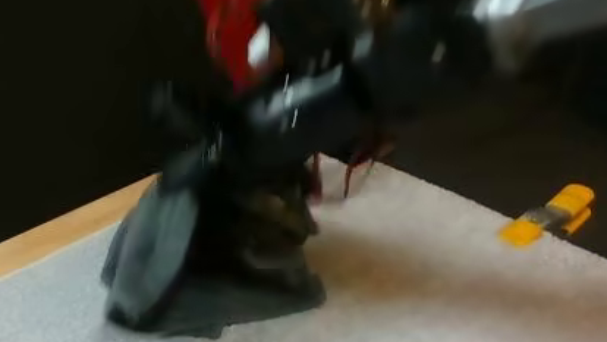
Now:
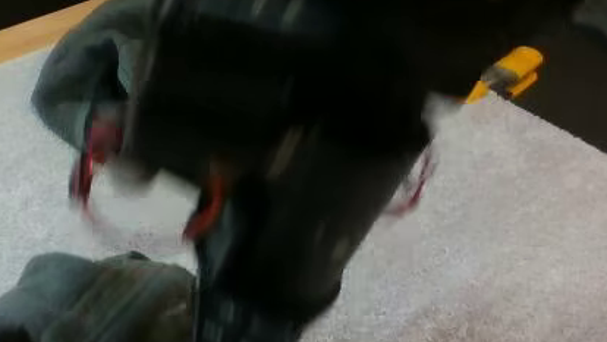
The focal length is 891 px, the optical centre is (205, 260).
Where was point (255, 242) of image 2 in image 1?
moved
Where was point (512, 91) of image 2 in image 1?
[567, 229]
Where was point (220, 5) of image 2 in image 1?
moved
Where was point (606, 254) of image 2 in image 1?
out of view
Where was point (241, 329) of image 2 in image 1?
moved
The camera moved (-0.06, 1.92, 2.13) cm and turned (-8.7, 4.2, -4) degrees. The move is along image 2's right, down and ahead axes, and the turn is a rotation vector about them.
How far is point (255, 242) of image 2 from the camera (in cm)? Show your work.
In image 1: it moved, so can't triangulate
Depth ≈ 34.3 cm
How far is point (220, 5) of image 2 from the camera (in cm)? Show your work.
In image 1: it moved, so can't triangulate
Depth ≈ 27.7 cm
